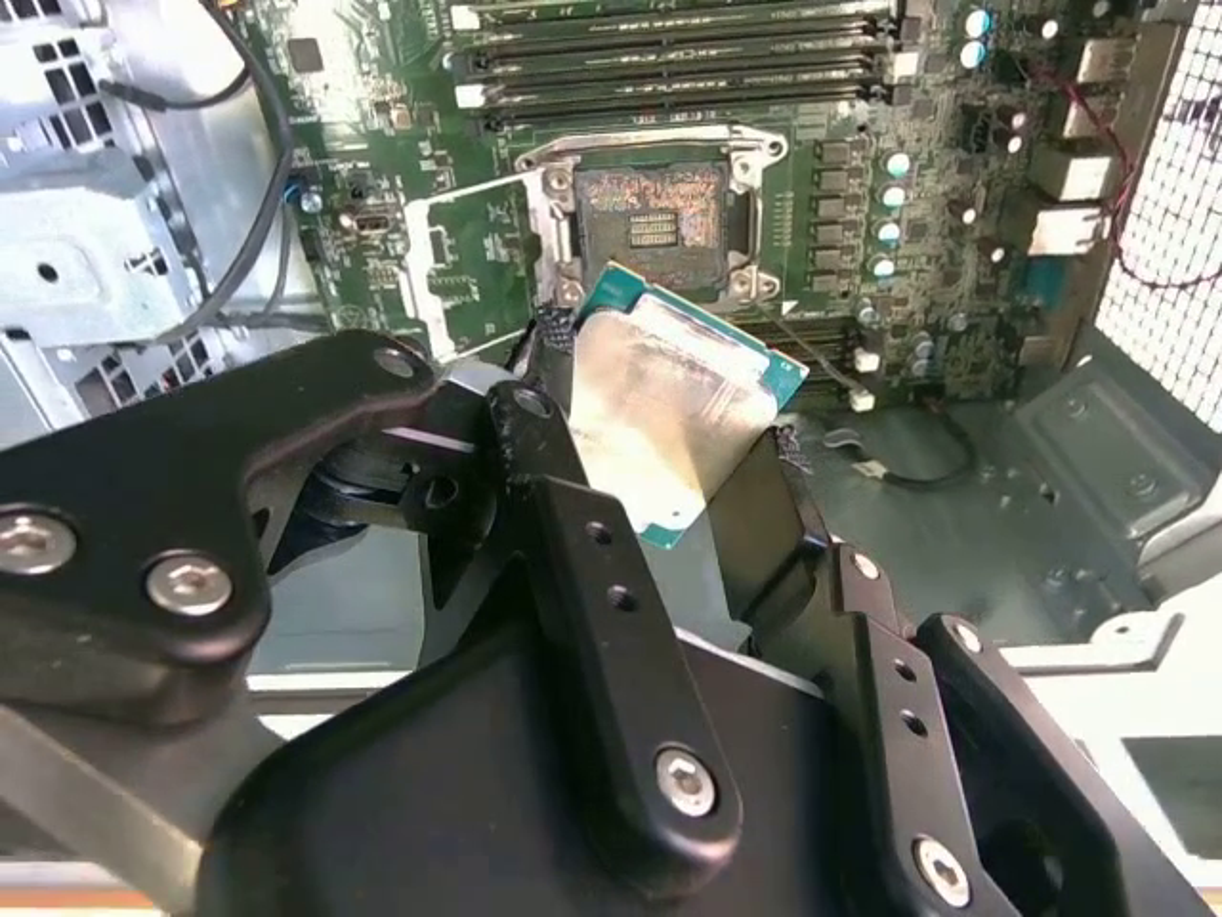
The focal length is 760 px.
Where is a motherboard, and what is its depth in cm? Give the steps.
Pixel: (871, 180)
Endpoints: (293, 204), (1108, 204)
Apparent size = 1108 − 293 = 815 px
True size ≈ 30.4 cm
Depth = focal length × true size / apparent size = 760 × 30.4 / 815 = 28.3 cm
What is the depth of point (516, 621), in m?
0.079
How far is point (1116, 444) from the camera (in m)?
0.251
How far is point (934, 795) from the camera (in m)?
0.075
